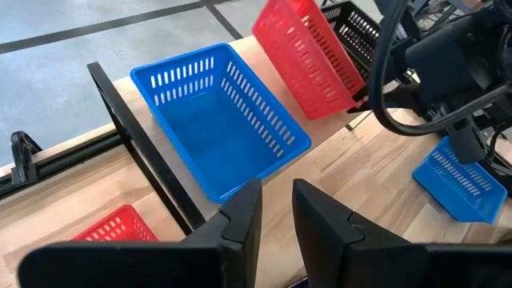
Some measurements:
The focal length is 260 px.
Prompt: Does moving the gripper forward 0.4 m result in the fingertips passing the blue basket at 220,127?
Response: Yes.

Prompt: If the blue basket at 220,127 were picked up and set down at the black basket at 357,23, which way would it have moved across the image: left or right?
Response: Right.

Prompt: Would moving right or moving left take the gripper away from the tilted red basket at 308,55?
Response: Left.

